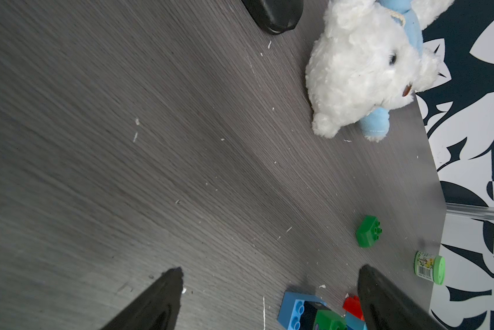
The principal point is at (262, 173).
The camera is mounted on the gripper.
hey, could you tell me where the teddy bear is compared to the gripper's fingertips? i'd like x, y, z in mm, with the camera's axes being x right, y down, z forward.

99, -144, 92

